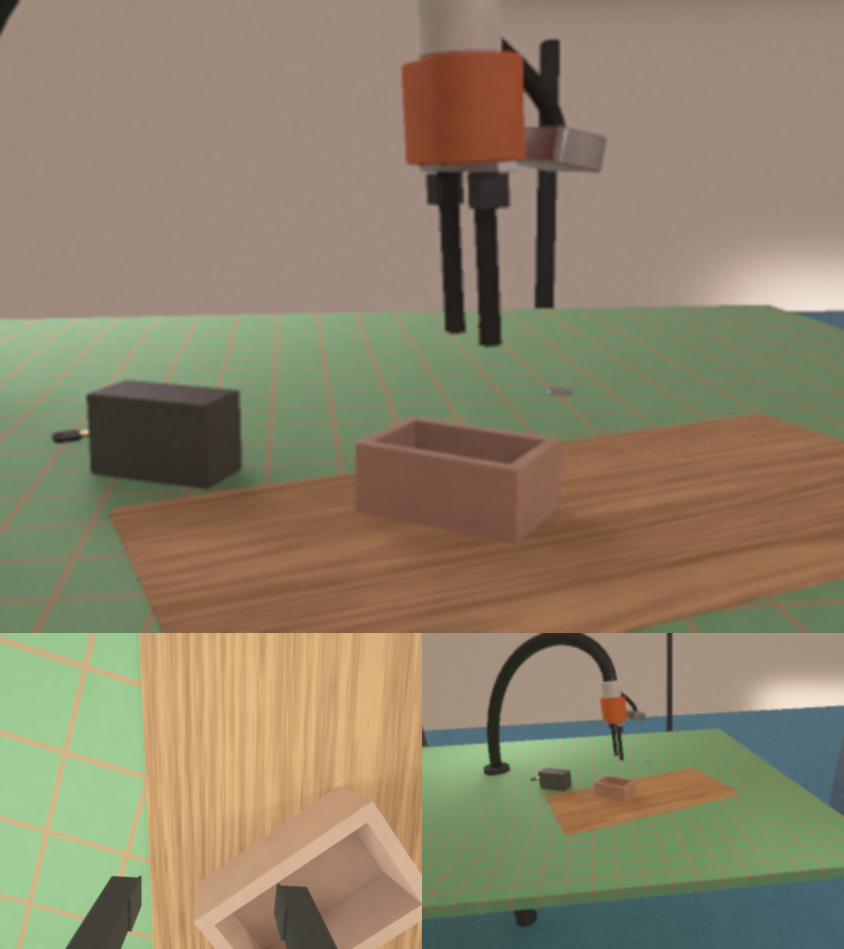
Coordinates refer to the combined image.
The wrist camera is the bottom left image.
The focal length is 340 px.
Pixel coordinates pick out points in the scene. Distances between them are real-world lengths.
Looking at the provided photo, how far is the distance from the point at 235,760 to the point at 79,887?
0.408 ft

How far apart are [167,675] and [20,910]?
171 mm

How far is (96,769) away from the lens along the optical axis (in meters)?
0.201

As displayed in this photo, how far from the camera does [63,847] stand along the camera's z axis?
0.687 ft

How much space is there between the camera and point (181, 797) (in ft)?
0.666

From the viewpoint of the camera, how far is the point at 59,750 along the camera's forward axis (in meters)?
0.199

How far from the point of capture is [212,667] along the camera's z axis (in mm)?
189

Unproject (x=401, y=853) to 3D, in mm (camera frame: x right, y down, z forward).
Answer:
(91, 30, 165)

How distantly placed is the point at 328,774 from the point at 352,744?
22mm

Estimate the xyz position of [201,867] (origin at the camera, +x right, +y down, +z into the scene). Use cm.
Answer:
(-0.6, 4.7, 21.1)

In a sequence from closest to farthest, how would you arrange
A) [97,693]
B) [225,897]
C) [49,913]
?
[225,897]
[97,693]
[49,913]

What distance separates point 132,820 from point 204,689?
0.286 ft

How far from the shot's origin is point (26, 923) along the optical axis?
0.717 feet

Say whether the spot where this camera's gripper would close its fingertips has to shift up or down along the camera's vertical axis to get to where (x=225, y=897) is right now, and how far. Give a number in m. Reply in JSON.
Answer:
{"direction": "down", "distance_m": 0.018}

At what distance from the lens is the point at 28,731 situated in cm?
19.6

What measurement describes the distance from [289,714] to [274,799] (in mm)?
49

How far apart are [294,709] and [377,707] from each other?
4.7cm

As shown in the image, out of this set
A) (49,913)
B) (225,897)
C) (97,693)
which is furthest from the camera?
(49,913)

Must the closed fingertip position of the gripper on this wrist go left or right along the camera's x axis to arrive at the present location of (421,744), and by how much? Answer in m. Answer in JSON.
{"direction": "right", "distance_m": 0.121}

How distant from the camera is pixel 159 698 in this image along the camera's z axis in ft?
0.631

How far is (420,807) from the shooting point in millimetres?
205

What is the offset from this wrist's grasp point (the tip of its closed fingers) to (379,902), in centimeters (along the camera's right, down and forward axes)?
(9.3, 2.6, 7.4)

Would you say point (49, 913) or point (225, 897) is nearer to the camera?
point (225, 897)

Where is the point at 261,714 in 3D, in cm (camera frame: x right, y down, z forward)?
(2.8, -4.3, 19.4)

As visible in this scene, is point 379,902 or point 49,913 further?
point 49,913

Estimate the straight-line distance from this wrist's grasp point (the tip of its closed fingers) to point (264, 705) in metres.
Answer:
0.118

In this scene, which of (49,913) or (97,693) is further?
(49,913)
